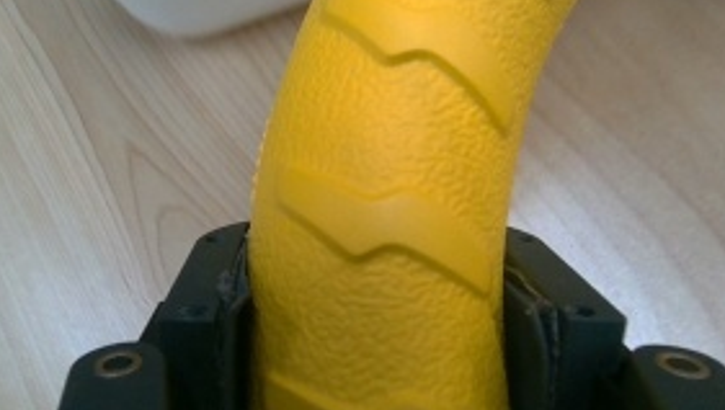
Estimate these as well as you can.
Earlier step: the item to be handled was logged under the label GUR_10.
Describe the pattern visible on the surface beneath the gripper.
It has a pale wood-grain pattern with fine streaks.
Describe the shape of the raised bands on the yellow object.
They are wavy, zigzag-like bands that run across it.
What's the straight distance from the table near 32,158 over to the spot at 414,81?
199 mm.
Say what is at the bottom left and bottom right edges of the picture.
They are the black jaws of the gripper.
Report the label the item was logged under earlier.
GUR_10
